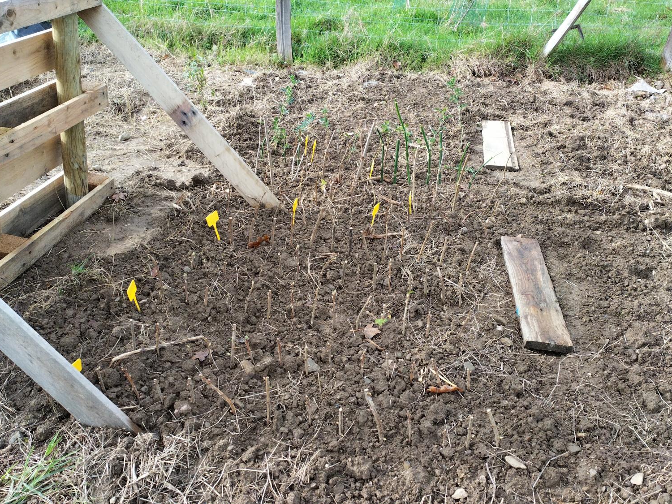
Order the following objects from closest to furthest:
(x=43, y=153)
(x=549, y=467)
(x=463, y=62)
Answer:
(x=549, y=467), (x=43, y=153), (x=463, y=62)

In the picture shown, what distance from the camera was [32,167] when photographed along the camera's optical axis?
319 centimetres

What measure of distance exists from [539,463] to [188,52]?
5519 millimetres

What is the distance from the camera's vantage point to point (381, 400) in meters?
2.40

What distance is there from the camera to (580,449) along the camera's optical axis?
7.47 ft

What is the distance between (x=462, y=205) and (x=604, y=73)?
3410mm

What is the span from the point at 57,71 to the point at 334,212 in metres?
1.75

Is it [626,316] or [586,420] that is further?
[626,316]

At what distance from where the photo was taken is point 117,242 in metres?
3.27

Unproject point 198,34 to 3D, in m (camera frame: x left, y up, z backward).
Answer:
(1.53, 2.43, -6.48)

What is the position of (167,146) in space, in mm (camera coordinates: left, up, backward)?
(1304, 819, -4494)

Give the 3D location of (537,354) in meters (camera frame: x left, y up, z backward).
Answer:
(-0.95, -0.48, -2.75)

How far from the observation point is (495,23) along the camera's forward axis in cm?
672

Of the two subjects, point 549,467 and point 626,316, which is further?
point 626,316

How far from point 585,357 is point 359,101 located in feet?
10.9

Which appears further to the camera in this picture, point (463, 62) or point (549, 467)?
point (463, 62)

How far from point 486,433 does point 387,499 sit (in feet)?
1.65

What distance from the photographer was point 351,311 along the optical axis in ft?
9.49

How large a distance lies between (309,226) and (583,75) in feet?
13.6

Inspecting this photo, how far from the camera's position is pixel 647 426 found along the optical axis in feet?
7.82

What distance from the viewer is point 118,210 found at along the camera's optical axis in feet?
11.6

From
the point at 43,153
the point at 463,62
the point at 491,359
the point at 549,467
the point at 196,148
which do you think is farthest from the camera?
the point at 463,62

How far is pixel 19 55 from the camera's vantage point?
2.91m
